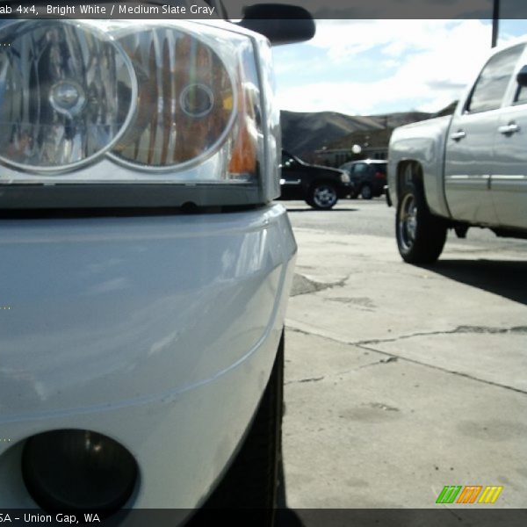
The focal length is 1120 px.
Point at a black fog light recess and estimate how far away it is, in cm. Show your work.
Location: (78, 471)
Edges: (22, 463), (136, 479)
Apparent size = √((136 − 22)² + (479 − 463)²) = 115 px
True size ≈ 11.6 cm
Depth = focal length × true size / apparent size = 1120 × 11.6 / 115 = 113.0 cm
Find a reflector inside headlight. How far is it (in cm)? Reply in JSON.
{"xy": [46, 95], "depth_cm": 112.0}
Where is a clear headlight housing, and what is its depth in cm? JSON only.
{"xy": [104, 111], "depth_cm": 113.4}
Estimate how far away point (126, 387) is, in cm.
104.7
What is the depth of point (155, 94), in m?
1.149
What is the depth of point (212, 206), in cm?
117.4
